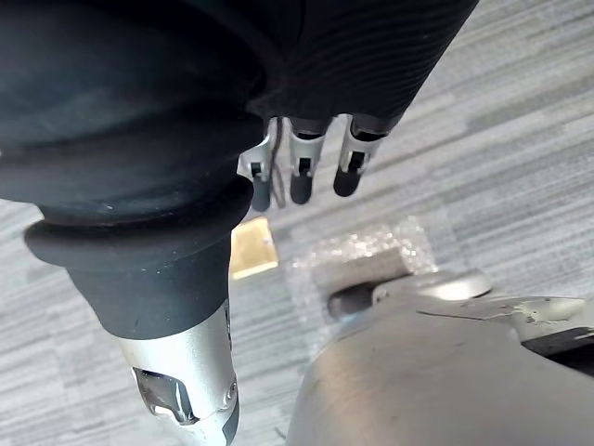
The depth of the spot at x=64, y=360 is 27.5 inches.
Of the spot at x=402, y=198 and the spot at x=64, y=293, the shallower in depth is the spot at x=402, y=198.
The brass floor plate seen at x=252, y=245 lies at roughly 25.0 inches from the camera.
In this photo, of the spot at x=191, y=256 and the spot at x=513, y=281, the one closer to the camera is the spot at x=191, y=256.
